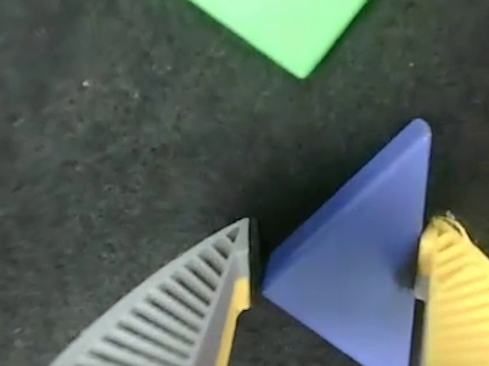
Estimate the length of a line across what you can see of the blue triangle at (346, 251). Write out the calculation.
Real size ≈ 2.8 cm
Edge pixels: (277, 247), (415, 255)
Size in pixels = √((415 − 277)² + (255 − 247)²) = 138 px
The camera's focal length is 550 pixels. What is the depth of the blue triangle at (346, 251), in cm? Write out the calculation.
Distance from the camera = focal length × real size ÷ size in pixels = 550 × 2.8 ÷ 138 = 11.2 cm
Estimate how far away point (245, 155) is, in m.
0.106
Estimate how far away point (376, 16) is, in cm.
9.7
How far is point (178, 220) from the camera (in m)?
0.112
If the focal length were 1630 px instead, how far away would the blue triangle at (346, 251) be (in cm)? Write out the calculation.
Distance from the camera = focal length × real size ÷ size in pixels = 1630 × 2.8 ÷ 138 = 33.1 cm
